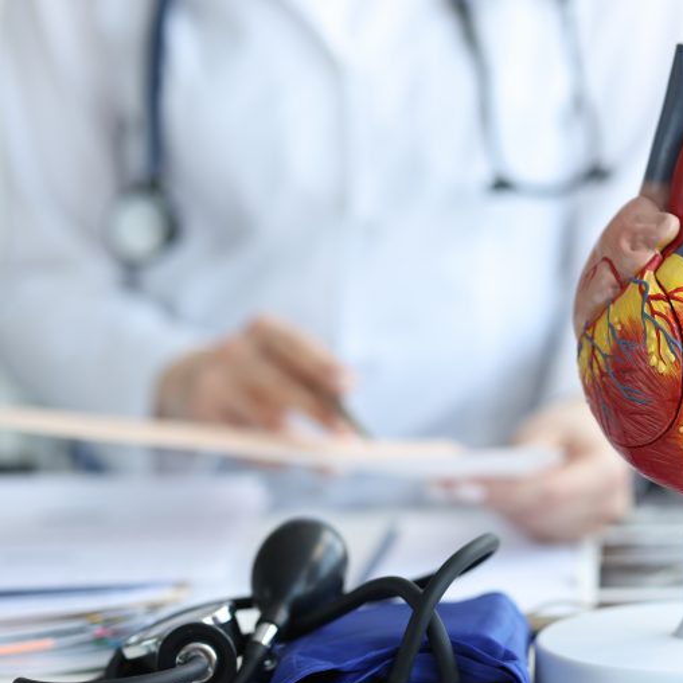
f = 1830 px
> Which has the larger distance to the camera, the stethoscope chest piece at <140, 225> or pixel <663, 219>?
stethoscope chest piece at <140, 225>
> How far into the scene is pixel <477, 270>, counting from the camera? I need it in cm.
98.4
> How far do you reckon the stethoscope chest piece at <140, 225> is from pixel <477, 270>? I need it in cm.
18.4
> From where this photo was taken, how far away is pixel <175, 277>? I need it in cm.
101.6
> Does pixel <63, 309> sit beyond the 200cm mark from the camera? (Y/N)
N
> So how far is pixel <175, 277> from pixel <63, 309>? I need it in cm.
6.3
